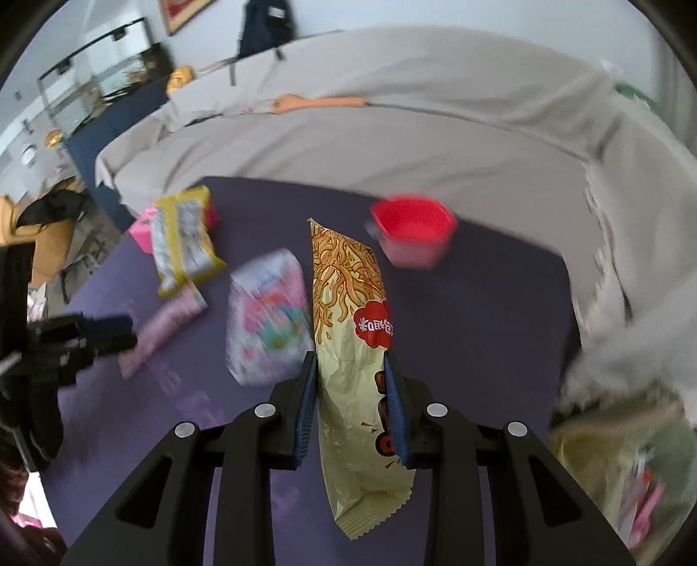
[INFO] nearer the camera, the spot at pixel 355,350 or the spot at pixel 265,258: the spot at pixel 355,350
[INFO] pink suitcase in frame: NO
[INFO] range to the spot at pixel 358,520: 3 inches
[INFO] the spot at pixel 445,272–the yellow noodle-snack packet near 349,348 distance: 6 inches
